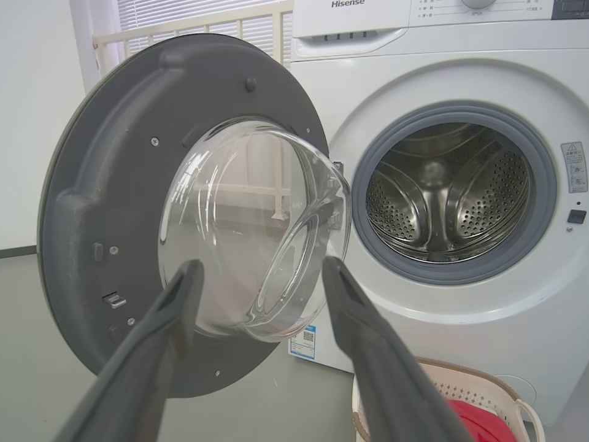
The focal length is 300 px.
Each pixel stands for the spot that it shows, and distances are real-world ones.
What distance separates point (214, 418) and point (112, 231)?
0.592m

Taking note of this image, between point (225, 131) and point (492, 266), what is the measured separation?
54.6cm

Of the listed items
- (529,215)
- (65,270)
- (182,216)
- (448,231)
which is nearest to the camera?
(65,270)

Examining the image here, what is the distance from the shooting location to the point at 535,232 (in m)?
0.540

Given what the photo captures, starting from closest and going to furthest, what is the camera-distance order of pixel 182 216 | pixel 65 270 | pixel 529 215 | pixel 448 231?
pixel 65 270, pixel 182 216, pixel 529 215, pixel 448 231

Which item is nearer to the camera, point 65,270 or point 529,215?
point 65,270

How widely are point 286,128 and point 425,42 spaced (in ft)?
0.923

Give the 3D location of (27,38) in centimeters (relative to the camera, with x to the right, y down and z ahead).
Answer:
(-128.8, -89.3, 134.4)

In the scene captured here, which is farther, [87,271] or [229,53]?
[229,53]

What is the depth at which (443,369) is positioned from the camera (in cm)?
63.3

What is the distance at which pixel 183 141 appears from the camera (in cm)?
30.3

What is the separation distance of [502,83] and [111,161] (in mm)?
573

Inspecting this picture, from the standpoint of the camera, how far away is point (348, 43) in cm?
54.5

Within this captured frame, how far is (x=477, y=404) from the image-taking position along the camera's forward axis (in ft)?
1.984

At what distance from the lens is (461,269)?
0.612 m

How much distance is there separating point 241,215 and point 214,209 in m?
0.038

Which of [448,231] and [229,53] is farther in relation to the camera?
[448,231]

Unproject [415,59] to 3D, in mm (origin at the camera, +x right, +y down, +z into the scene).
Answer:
(200, -268, 517)

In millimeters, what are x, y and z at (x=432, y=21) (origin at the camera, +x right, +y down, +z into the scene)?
(221, -318, 496)

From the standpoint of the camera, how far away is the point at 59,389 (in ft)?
2.247

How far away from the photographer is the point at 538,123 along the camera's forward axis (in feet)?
1.632

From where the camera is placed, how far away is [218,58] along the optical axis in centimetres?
32.5

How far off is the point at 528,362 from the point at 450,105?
1.696 feet
